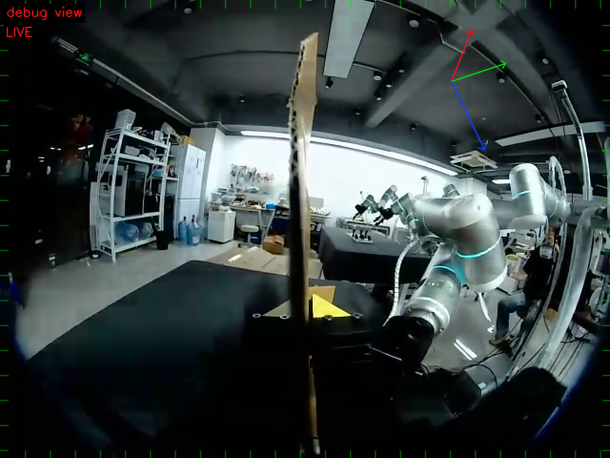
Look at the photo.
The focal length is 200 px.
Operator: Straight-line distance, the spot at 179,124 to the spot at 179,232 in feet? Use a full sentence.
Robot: The real-world distance between the spot at 179,124 and the spot at 179,232 is approximately 8.9 feet.
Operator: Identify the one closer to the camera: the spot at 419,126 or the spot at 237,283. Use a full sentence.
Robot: Out of the spot at 419,126 and the spot at 237,283, closest to the camera is the spot at 237,283.
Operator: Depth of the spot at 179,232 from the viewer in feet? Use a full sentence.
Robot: From the viewpoint of this photo, the spot at 179,232 is 10.6 feet away.
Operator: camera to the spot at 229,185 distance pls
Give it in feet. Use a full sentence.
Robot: The spot at 229,185 has a depth from the camera of 15.8 feet.
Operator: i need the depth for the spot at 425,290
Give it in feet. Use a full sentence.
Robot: The spot at 425,290 lies at roughly 1.0 feet from the camera.
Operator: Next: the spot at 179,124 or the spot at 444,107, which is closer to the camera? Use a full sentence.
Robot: Checking the spot at 179,124 against the spot at 444,107, the one with less depth is the spot at 444,107.
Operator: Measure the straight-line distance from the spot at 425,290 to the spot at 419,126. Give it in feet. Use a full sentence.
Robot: Taking depth into account, the spot at 425,290 and the spot at 419,126 are 17.1 feet apart.
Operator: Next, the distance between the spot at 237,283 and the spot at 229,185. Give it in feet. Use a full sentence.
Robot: The segment joining the spot at 237,283 and the spot at 229,185 has a length of 15.5 feet.
